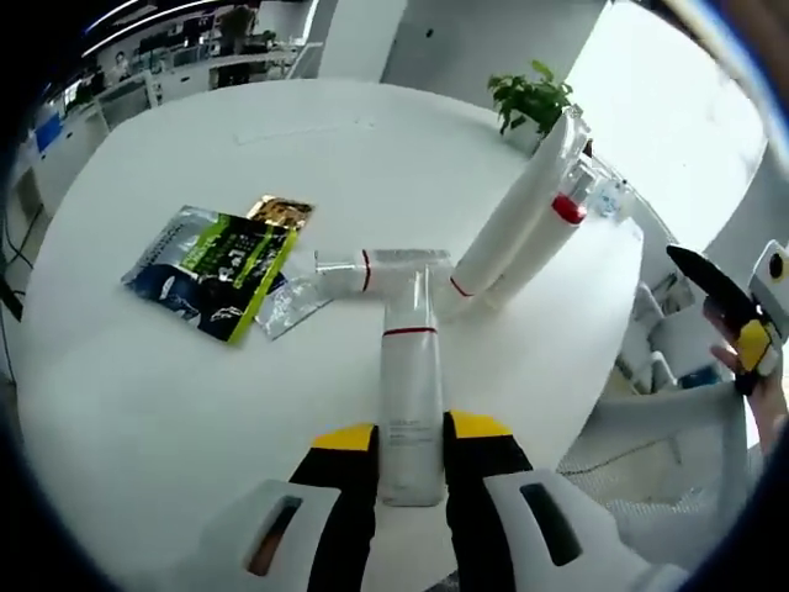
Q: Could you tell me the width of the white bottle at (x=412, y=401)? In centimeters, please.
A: 2.6 centimeters
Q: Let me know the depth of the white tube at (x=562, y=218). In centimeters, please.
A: 16.1 centimeters
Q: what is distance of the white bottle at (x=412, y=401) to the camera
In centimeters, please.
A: 10.2 centimeters
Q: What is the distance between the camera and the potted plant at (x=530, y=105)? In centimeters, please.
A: 59.0 centimeters
